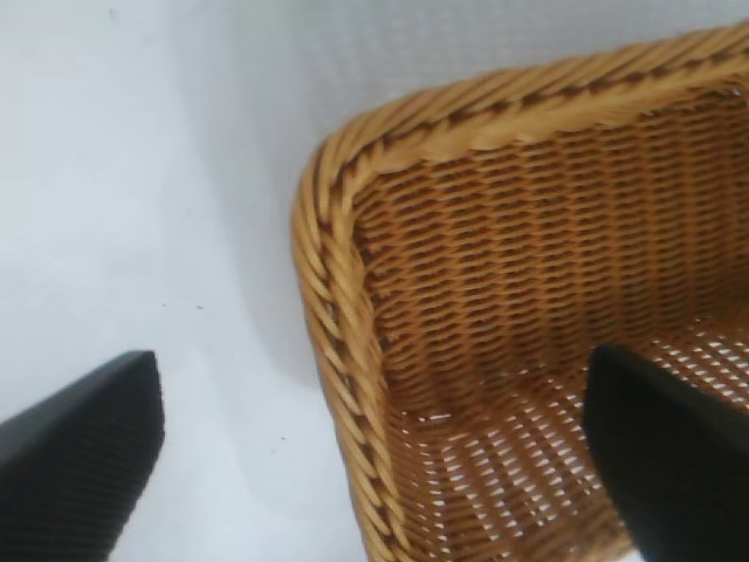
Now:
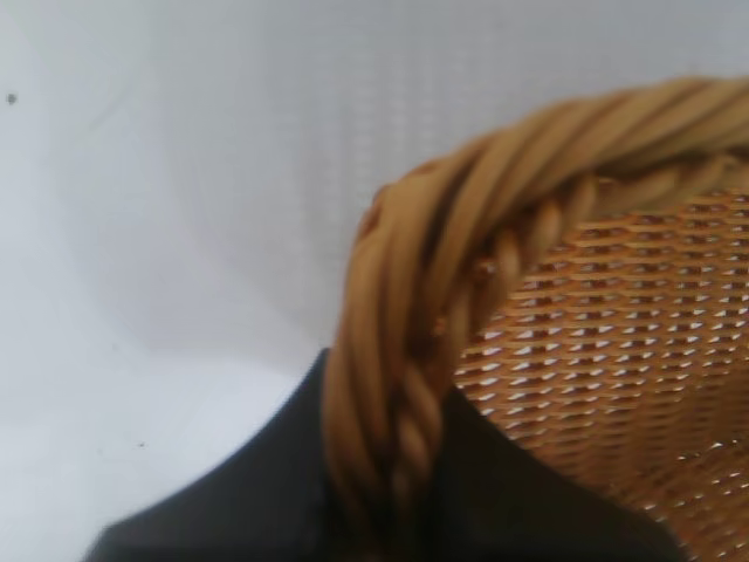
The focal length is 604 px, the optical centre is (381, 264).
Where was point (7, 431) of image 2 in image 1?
[90, 274]
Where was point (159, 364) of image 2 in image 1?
[226, 235]
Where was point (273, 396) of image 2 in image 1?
hidden
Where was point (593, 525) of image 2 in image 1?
on the gripper
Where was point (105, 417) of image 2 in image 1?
[174, 277]
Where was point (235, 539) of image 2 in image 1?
on the gripper
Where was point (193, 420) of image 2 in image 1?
[248, 295]
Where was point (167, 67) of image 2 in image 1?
out of view
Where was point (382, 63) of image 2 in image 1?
out of view
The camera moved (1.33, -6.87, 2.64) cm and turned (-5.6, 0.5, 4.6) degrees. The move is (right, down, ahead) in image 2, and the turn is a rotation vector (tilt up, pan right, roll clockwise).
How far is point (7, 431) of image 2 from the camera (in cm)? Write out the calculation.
In image 1: (90, 274)
Lens distortion: small
With the camera's turn undone = (90, 274) rotated by (5.6, -0.5, -4.6) degrees = (82, 239)
Shift in y = 239 - 431 = -192 px
Pixels from centre = 239 - 264 = -25 px
Depth = (focal length * move down - pixels from centre * move ahead) / shift = (604 * (-6.87) - (-25) * 2.64) / (-192) = (-4149.48 - (-66)) / (-192) = -4083.48 / (-192) = 21.3 cm
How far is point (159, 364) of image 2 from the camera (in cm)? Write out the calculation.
In image 1: (226, 235)
Lens distortion: small
With the camera's turn undone = (226, 235) rotated by (5.6, -0.5, -4.6) degrees = (215, 188)
Shift in y = 188 - 364 = -176 px
Pixels from centre = 188 - 264 = -76 px
Depth = (focal length * move down - pixels from centre * move ahead) / shift = (604 * (-6.87) - (-76) * 2.64) / (-176) = (-4149.48 - (-200.64)) / (-176) = -3948.84 / (-176) = 22.4 cm
